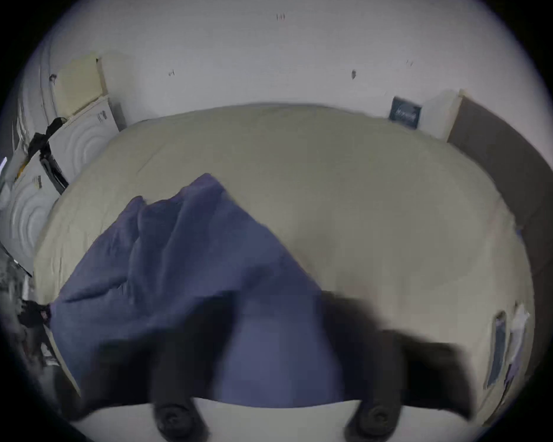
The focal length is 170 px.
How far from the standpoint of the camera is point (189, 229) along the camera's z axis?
185 millimetres

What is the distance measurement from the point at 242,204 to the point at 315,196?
0.102 meters

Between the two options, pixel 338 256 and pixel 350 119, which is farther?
pixel 350 119

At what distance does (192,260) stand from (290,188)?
0.535ft

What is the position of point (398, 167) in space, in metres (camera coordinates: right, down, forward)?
(0.258, -0.112, 0.282)

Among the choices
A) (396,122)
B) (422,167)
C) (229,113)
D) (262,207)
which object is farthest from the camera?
(396,122)

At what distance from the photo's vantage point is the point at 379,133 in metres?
0.412

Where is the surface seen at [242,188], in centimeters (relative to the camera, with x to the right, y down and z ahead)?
(-5.1, -4.8, 24.2)

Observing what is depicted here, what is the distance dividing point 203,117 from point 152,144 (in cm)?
22.9

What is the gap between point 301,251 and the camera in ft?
0.583

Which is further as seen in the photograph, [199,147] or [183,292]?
[199,147]

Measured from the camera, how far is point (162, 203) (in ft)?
0.709

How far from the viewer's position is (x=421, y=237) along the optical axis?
0.178 metres

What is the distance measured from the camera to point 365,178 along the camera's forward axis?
0.838 feet

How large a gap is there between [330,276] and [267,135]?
0.339 meters

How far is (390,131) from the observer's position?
437mm

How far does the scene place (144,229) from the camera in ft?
0.597

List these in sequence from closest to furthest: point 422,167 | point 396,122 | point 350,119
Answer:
point 422,167 < point 350,119 < point 396,122

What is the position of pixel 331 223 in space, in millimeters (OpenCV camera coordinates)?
(68, 3, 200)

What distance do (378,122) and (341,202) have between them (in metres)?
0.550

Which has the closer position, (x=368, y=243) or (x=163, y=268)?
(x=163, y=268)

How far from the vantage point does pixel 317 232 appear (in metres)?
0.192

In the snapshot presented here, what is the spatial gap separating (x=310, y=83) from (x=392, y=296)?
849 millimetres
